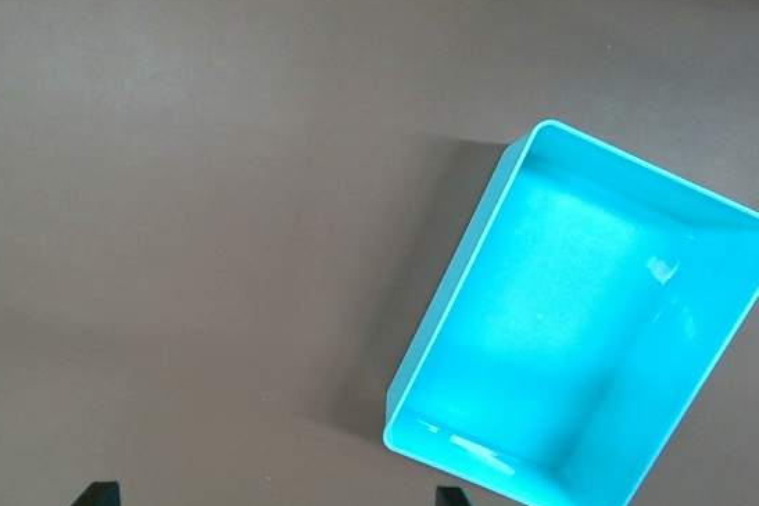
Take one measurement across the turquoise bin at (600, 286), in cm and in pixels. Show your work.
Real span ~ 32.2 cm
Edge pixels: (499, 492), (657, 168)
Span in pixels = sqrt((657 - 499)**2 + (492 - 168)**2) = 360 px
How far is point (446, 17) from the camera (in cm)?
51.8
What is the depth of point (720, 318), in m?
0.48
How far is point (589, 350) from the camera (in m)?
0.58
